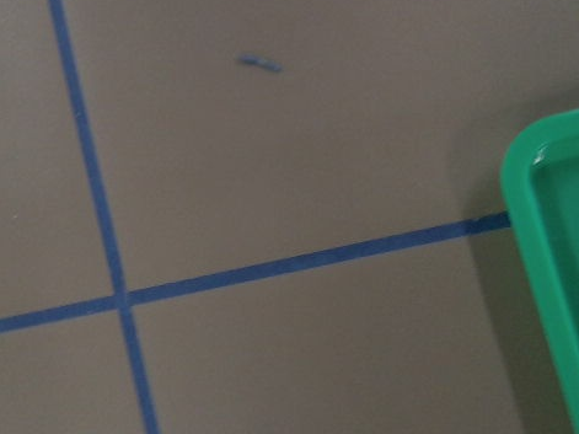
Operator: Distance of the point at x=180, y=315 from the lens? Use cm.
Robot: The camera is 37.4 cm from the point at x=180, y=315.
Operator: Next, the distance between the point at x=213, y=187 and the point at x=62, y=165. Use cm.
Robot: That's roughly 10.7 cm.
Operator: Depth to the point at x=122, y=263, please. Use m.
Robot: Estimated at 0.379 m.
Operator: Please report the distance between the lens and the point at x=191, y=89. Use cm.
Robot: The depth is 37.9 cm.
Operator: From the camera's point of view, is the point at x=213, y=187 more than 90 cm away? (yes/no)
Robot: No
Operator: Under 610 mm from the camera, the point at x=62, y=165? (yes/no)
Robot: Yes
